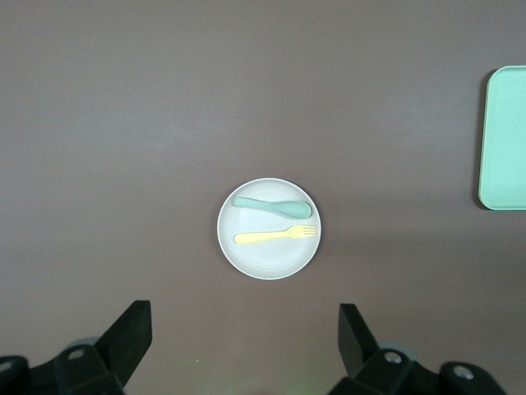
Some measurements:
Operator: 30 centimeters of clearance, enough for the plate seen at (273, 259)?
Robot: yes
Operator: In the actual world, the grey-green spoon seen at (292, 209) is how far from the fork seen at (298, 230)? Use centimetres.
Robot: approx. 4.5 centimeters
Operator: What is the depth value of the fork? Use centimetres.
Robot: approx. 62.3 centimeters
